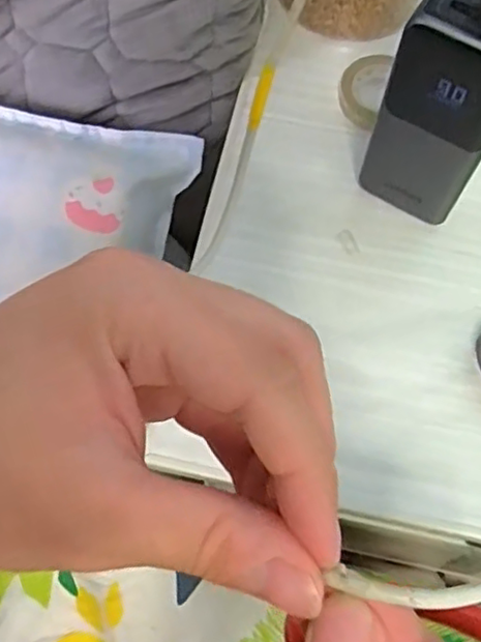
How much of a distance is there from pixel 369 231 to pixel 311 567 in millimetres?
251

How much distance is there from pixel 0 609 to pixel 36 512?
0.234 m

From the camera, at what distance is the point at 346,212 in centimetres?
37.7

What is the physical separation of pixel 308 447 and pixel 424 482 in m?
0.195

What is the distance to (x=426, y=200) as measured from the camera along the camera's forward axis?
1.171 ft

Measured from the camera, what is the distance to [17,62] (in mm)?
431

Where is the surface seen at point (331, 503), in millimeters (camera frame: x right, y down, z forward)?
(21, 42, 154)

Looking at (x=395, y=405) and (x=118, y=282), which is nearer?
(x=118, y=282)

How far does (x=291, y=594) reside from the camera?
154 millimetres

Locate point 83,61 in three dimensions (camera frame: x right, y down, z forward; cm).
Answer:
(-9.7, -16.0, 40.7)

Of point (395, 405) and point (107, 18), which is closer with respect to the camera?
point (395, 405)

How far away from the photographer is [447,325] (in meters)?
0.355

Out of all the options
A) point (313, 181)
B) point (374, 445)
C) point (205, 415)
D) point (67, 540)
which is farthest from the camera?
point (313, 181)

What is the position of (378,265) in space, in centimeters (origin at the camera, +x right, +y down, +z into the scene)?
(7.6, -3.1, 36.8)

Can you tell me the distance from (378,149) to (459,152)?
48 mm

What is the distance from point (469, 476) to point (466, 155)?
0.506 ft

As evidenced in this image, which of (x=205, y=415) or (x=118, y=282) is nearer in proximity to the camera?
(x=118, y=282)

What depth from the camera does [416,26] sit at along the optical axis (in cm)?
26.3

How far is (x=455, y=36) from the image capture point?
0.260 m

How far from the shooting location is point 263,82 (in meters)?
0.263

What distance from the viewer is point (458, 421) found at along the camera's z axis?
1.104 feet

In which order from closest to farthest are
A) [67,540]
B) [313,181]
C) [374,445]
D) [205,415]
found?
[67,540] < [205,415] < [374,445] < [313,181]
